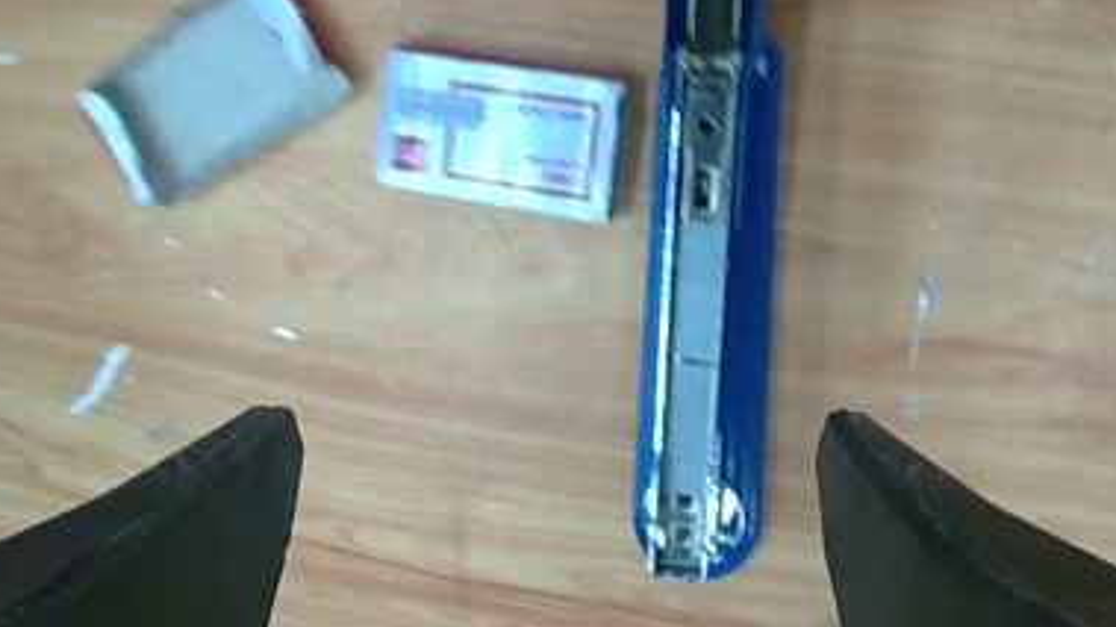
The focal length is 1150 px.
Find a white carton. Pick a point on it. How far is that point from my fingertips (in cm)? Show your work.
Where the fingertips would meet: pixel (553, 444), depth ≈ 14.9 cm
White carton: pixel (478, 130), depth ≈ 31.6 cm
Forward = object depth − fingertip depth = 31.6 − 14.9 = 16.7 cm
Right of the fingertips ≈ -2.8 cm
Down from the fingertips ≈ -6.4 cm
Straight-line distance = √(forward² + right² + down²) = √(16.7² + (-2.8)² + (-6.4)²) = 18.1 cm
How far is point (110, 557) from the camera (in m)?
0.10
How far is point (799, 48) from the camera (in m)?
0.30
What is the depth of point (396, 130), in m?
0.32
